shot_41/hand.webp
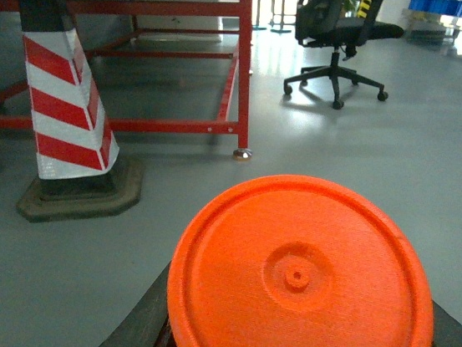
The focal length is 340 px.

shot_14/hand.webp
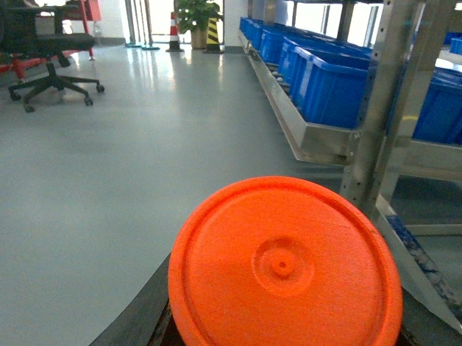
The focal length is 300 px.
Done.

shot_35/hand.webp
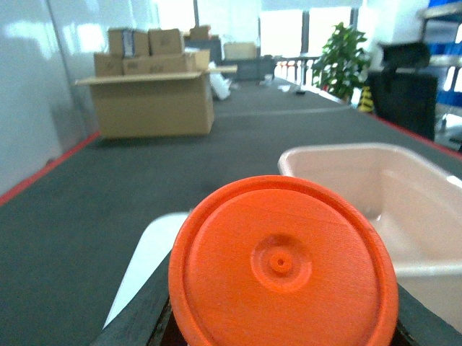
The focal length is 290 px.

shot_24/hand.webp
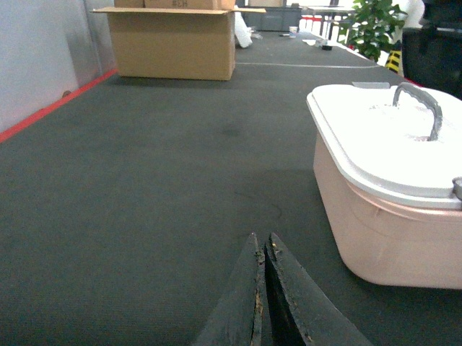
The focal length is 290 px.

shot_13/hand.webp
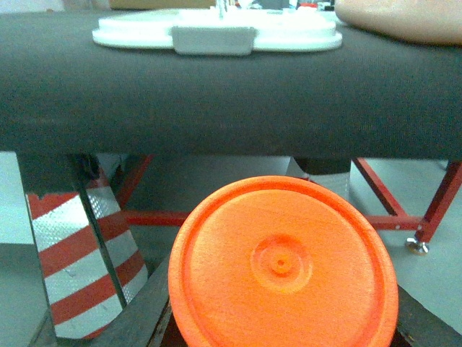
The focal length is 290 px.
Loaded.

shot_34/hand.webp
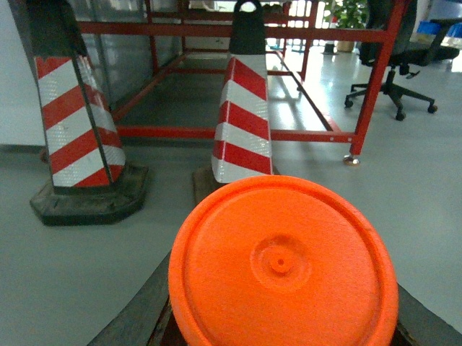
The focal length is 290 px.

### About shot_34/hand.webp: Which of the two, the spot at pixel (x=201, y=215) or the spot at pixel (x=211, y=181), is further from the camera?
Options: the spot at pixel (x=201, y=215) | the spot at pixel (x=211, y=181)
the spot at pixel (x=211, y=181)

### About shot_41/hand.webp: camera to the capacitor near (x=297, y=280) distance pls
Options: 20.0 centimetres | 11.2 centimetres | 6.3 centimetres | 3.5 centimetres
6.3 centimetres

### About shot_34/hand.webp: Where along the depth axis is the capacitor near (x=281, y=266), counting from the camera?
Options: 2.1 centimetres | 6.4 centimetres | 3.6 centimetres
6.4 centimetres

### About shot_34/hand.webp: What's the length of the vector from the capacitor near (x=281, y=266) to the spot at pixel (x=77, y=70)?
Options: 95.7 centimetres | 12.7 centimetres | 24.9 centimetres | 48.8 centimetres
95.7 centimetres

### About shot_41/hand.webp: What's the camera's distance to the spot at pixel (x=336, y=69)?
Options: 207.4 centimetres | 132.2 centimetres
207.4 centimetres

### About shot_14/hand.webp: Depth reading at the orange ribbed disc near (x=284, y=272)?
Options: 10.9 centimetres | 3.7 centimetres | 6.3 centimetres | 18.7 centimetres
6.3 centimetres

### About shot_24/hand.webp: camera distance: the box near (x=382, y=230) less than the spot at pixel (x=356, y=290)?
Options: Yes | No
Yes

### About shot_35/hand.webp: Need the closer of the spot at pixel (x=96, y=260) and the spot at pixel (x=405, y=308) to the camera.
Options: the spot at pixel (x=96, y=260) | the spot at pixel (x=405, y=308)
the spot at pixel (x=405, y=308)

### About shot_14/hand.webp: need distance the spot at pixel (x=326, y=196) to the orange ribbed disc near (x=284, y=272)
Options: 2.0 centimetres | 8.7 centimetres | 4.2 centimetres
2.0 centimetres

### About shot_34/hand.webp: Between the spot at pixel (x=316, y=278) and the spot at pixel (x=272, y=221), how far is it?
1.6 centimetres

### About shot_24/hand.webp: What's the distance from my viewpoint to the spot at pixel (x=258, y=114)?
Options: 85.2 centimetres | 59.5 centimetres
85.2 centimetres

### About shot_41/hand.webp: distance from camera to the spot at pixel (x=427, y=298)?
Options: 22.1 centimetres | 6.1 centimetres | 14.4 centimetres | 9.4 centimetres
6.1 centimetres

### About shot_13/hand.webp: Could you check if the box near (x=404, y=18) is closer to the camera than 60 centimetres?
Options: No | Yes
Yes

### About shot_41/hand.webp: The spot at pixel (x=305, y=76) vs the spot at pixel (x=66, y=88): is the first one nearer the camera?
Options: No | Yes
No

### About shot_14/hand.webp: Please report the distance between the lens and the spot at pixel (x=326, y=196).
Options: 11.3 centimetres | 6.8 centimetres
6.8 centimetres

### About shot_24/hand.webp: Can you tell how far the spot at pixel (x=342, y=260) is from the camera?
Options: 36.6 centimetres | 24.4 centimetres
36.6 centimetres

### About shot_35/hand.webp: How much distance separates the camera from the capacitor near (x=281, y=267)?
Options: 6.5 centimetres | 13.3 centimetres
6.5 centimetres

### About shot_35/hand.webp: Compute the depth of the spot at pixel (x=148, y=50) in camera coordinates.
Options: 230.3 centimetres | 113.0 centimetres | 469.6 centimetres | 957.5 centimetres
113.0 centimetres

